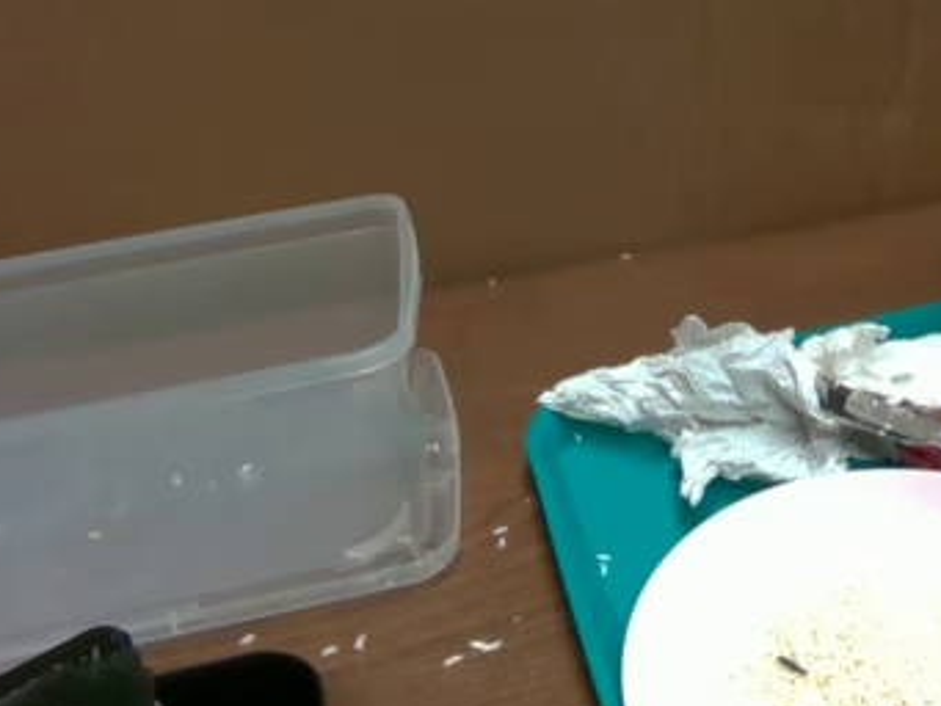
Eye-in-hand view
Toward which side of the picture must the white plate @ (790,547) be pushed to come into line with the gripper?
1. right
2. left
2.

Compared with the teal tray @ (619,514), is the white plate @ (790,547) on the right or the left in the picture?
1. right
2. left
1.

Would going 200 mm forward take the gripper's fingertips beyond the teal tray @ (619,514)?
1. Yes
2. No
2.

